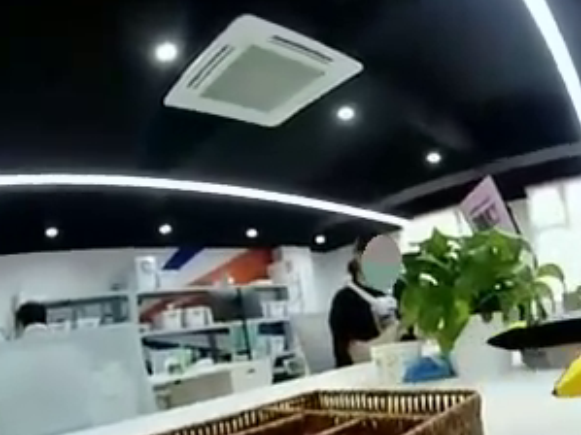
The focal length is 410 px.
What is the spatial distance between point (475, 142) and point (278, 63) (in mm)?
2366

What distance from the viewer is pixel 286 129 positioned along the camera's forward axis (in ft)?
10.987

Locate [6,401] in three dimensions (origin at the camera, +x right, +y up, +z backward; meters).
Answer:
(-0.678, -0.362, -0.724)

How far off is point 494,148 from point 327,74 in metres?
2.338

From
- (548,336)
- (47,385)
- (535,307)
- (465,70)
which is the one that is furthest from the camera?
(465,70)

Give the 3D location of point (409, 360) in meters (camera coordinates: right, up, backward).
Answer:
(0.270, -0.314, -0.858)

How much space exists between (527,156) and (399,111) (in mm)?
1754

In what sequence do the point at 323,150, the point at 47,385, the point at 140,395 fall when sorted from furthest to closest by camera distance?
1. the point at 323,150
2. the point at 140,395
3. the point at 47,385

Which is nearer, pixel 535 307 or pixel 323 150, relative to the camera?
pixel 535 307

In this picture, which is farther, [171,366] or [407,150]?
[407,150]

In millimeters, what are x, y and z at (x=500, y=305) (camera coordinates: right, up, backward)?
(406, -149, -709)

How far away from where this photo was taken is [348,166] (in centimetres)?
405.0

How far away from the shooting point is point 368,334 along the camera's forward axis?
5.397 ft

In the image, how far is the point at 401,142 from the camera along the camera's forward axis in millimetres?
3717

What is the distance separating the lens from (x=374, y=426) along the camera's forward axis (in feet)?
1.070

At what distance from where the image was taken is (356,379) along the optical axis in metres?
0.959

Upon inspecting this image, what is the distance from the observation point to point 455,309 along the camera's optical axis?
0.730 meters

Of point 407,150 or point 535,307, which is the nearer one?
point 535,307

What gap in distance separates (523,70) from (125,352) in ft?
10.361

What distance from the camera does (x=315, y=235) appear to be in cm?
554.5

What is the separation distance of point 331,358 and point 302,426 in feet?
4.741

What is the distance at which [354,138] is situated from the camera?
3.597 meters

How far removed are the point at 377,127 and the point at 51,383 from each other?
3.162 metres
